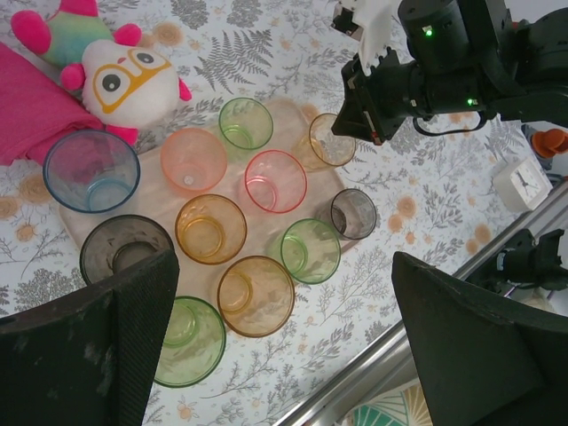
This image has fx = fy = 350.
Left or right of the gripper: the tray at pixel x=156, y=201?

left

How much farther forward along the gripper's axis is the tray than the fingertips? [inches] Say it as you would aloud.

nine inches

